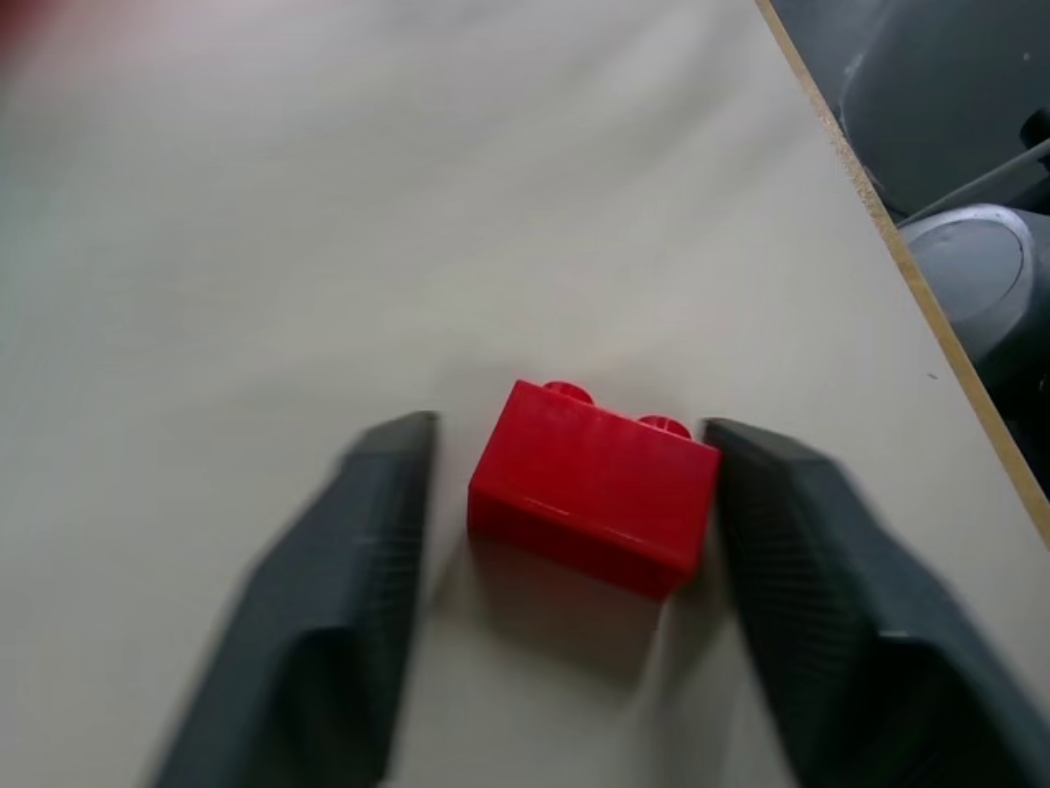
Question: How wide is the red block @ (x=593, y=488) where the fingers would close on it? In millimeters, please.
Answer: Something like 31 mm.

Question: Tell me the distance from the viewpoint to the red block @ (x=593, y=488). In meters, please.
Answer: 0.088 m or so.

